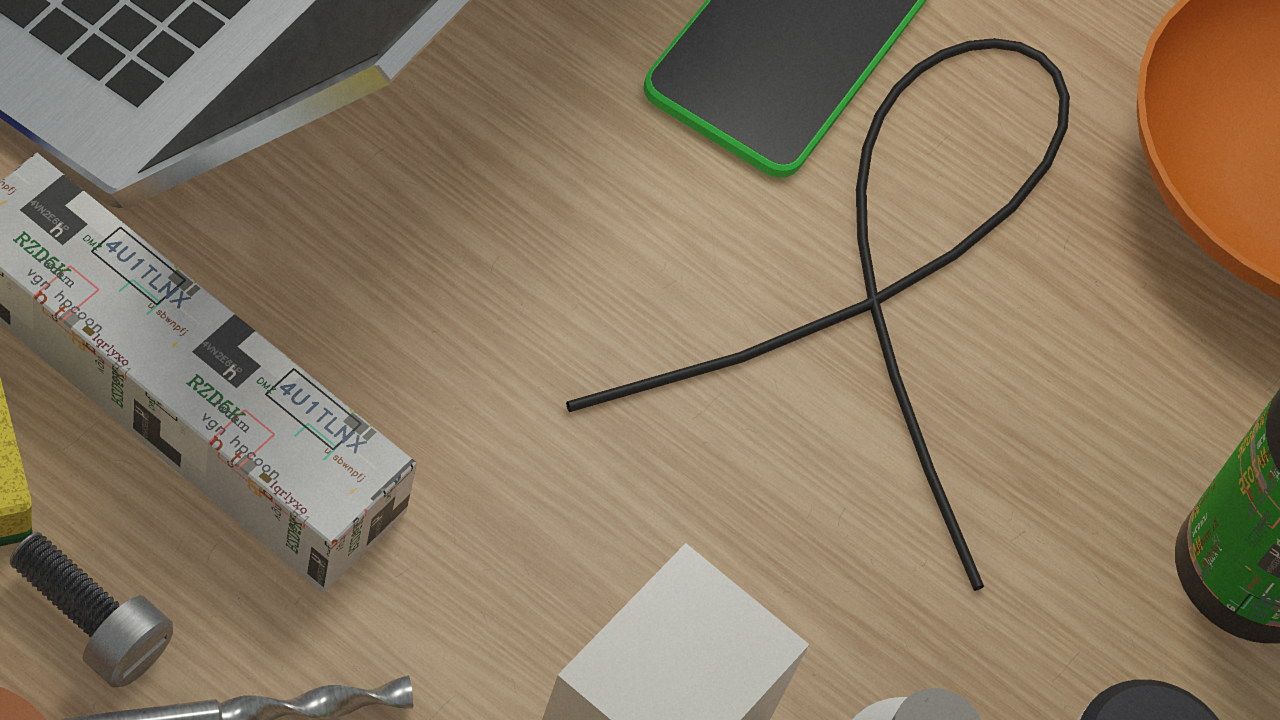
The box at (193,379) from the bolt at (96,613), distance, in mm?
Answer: 91 mm
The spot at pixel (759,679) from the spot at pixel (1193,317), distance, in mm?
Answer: 291 mm
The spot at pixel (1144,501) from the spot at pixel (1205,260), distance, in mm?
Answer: 121 mm
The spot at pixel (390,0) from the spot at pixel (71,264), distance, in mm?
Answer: 153 mm
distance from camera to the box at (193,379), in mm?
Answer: 1022 mm
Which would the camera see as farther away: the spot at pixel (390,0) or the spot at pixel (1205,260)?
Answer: The spot at pixel (1205,260)
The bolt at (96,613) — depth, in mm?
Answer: 991 mm
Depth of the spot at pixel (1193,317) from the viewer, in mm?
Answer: 1162 mm
